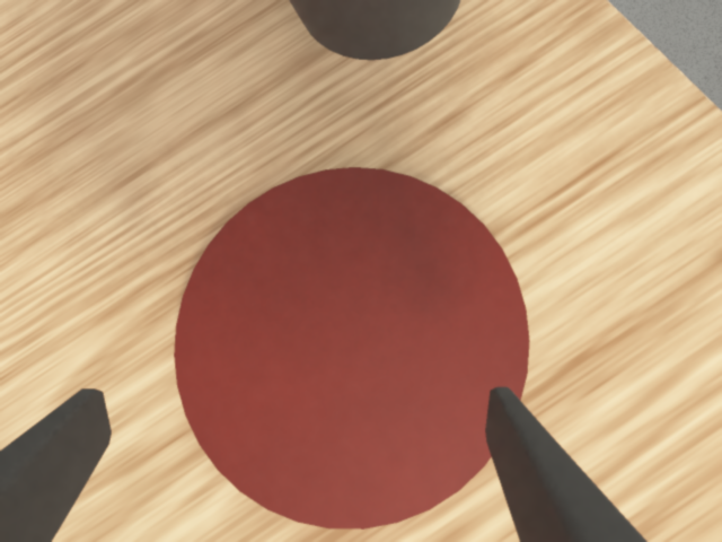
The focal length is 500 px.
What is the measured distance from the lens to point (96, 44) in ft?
0.571

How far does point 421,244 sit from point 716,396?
0.081 metres

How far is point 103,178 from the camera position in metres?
0.161

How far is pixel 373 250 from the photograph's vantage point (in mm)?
138

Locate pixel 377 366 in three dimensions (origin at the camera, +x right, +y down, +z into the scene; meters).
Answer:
(0.004, 0.025, 0.130)

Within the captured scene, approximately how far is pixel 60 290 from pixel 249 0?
0.374 feet

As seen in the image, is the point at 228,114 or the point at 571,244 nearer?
the point at 571,244

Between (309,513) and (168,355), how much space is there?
5.9 cm

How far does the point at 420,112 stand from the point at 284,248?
0.058m

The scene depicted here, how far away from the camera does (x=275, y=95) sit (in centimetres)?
15.9

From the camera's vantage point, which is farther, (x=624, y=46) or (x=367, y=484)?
(x=624, y=46)

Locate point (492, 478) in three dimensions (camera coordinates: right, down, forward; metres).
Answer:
(0.033, 0.052, 0.124)

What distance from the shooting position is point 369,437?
0.414 ft

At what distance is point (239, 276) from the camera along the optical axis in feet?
0.465

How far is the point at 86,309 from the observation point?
0.150 m

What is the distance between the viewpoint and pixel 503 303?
0.425 ft

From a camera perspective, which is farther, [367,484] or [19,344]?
[19,344]

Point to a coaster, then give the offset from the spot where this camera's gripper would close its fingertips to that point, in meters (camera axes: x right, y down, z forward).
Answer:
(349, 347), offset (0.009, -0.007, 0.037)
